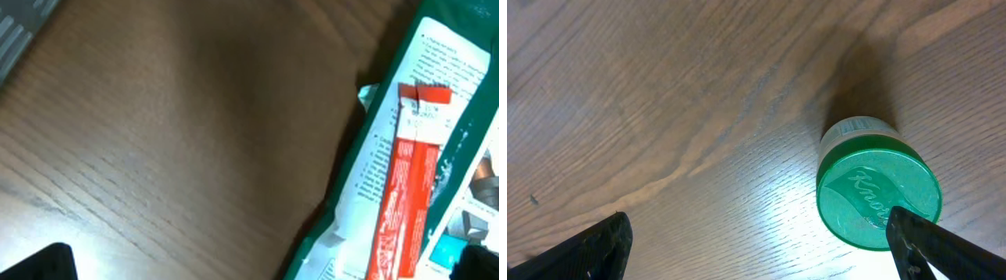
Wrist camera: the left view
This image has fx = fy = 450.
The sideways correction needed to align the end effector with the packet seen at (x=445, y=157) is 11.2 centimeters right.
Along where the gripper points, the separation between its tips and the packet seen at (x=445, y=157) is 16.1 centimeters.
